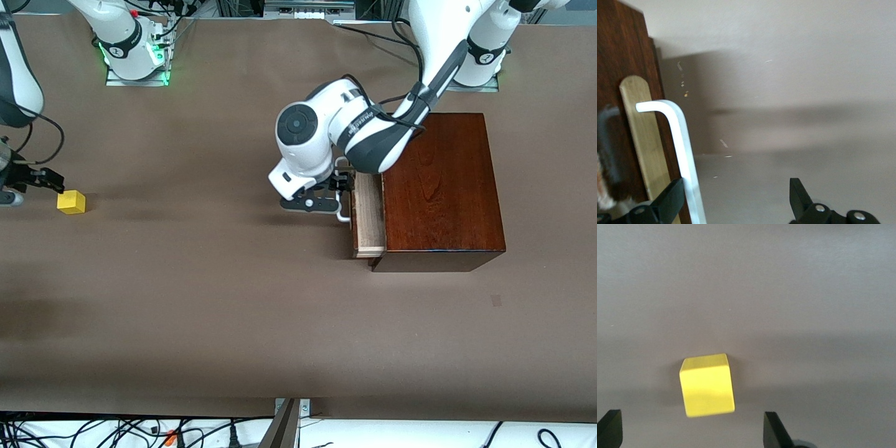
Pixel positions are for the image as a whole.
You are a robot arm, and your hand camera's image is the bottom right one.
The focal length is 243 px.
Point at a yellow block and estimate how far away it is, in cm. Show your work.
Location: (706, 385)
Endpoints: (702, 355), (710, 415)
Size in pixels = sqrt((710 - 702)^2 + (415 - 355)^2) = 61 px
Actual size: about 6.5 cm
Distance from the camera = focal length * actual size / size in pixels = 243 * 6.5 / 61 = 25.9 cm
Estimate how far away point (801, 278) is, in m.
0.269
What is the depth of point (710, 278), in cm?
26.9
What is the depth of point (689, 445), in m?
0.303
